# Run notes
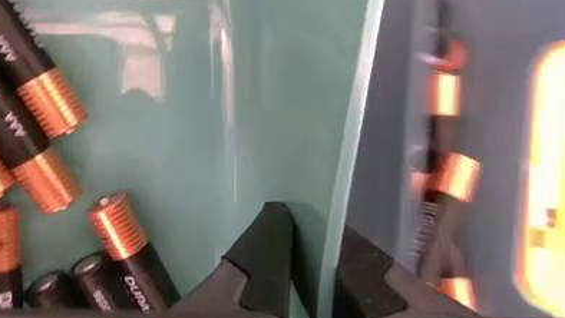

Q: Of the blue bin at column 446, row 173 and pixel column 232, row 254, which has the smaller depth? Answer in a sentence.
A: Measured from the camera, the closer of the blue bin at column 446, row 173 and pixel column 232, row 254 is pixel column 232, row 254.
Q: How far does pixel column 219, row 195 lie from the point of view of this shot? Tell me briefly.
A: The depth of pixel column 219, row 195 is 15 cm.
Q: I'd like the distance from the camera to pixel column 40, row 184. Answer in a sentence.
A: The estimated depth of pixel column 40, row 184 from the camera is 12 cm.
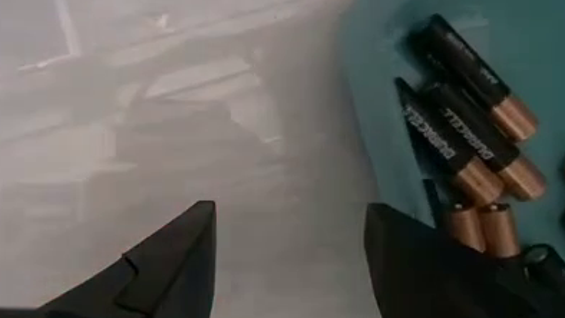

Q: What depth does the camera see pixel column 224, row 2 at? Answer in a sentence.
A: Pixel column 224, row 2 has a depth from the camera of 13 cm.
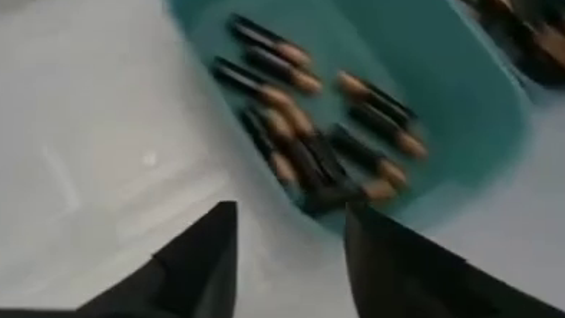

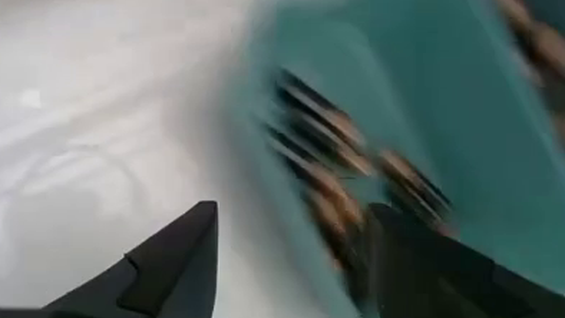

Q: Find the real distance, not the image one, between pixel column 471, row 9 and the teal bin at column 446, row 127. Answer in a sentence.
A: The distance of pixel column 471, row 9 from the teal bin at column 446, row 127 is about 5 cm.
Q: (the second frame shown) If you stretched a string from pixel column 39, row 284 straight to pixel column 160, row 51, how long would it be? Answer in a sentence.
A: In the real scene, pixel column 39, row 284 and pixel column 160, row 51 are separated by 7 cm, point to point.
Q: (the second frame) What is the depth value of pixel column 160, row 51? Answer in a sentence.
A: Relative to the camera, pixel column 160, row 51 sits at a depth of 13 cm.
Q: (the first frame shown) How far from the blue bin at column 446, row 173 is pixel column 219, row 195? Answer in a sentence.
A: Between pixel column 219, row 195 and the blue bin at column 446, row 173, the distance is 9 cm.
